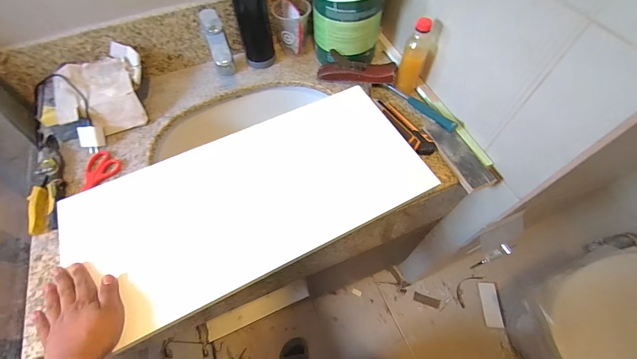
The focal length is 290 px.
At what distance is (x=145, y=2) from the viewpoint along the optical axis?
758 mm

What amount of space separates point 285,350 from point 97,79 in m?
1.139

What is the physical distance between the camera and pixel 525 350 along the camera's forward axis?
120.7cm

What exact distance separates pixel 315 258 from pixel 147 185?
396 mm

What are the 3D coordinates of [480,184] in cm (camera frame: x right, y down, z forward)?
(32.6, 1.1, 57.7)

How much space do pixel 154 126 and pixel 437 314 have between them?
4.260ft

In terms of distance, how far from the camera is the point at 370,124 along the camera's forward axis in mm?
642

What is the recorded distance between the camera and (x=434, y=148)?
0.627 m

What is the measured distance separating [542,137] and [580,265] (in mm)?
859

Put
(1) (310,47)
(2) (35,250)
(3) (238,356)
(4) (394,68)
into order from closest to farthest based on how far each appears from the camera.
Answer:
(2) (35,250), (4) (394,68), (1) (310,47), (3) (238,356)

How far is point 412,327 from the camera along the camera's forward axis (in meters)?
1.255

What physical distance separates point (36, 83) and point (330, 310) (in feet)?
3.992

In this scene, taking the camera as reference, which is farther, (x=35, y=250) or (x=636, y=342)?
(x=636, y=342)

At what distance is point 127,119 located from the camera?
647 millimetres

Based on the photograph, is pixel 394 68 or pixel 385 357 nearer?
pixel 394 68

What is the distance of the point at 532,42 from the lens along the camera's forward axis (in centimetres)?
44.2

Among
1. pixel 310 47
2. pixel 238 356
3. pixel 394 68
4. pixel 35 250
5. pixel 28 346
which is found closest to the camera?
pixel 28 346

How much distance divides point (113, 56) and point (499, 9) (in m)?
0.815

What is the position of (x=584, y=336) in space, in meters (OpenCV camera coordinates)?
(0.942, 0.556, 1.019)

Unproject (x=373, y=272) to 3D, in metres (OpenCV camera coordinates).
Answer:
(0.257, 0.437, 1.352)

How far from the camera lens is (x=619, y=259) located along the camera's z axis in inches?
36.15

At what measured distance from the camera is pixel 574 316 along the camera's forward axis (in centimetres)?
103.0

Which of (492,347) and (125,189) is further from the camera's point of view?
(492,347)
